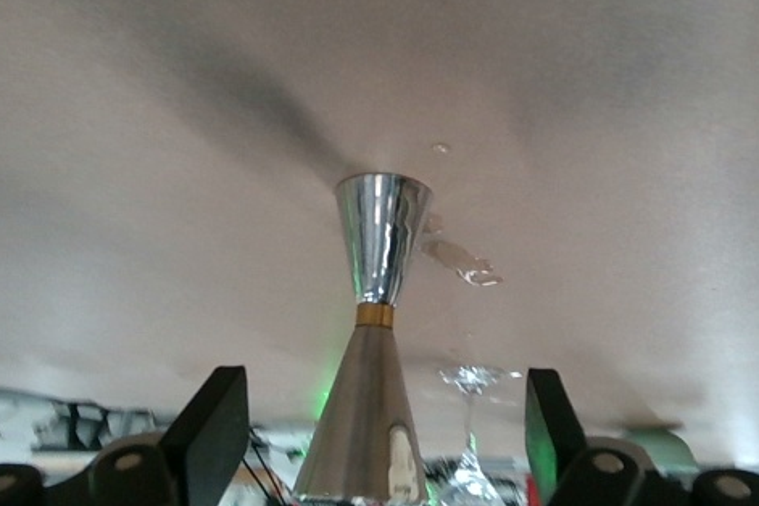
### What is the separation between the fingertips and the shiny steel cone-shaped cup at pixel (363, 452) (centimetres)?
4.6

